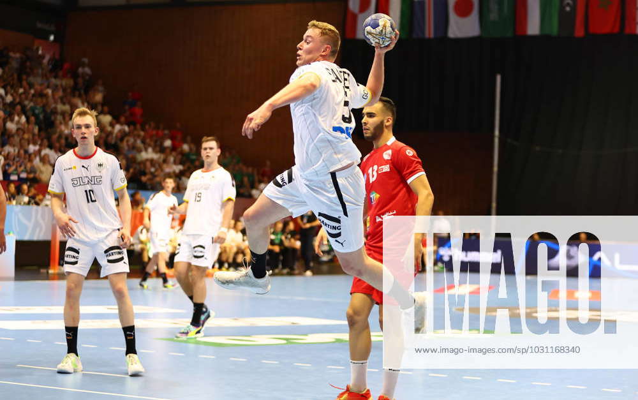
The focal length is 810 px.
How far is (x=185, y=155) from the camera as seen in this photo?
26219 mm

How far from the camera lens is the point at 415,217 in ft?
18.5

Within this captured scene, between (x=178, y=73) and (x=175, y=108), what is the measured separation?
1.30 m

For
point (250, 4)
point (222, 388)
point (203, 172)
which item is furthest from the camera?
point (250, 4)

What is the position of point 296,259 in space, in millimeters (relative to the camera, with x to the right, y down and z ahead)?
(-625, 1684, 23078)

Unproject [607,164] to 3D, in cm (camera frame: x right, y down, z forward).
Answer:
(921, -114, 2592)

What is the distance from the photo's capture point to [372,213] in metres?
5.92

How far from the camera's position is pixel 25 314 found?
1053 cm

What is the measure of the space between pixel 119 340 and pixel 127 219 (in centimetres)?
221

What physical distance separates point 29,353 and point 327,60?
435cm

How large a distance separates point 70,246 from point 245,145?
73.4 feet

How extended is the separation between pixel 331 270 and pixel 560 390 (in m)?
16.2

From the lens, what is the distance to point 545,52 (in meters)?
25.8

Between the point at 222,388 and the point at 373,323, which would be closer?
the point at 222,388

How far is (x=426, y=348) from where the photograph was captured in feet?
28.1

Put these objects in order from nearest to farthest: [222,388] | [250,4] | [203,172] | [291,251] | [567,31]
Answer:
[222,388] → [203,172] → [291,251] → [567,31] → [250,4]

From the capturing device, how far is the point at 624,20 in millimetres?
24172

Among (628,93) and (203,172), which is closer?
(203,172)

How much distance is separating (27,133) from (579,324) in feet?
48.3

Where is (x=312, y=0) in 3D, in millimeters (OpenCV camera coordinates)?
(-234, -6978, 28406)

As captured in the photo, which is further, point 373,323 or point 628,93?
point 628,93

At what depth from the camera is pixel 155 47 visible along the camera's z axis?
98.7 feet

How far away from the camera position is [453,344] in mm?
8859
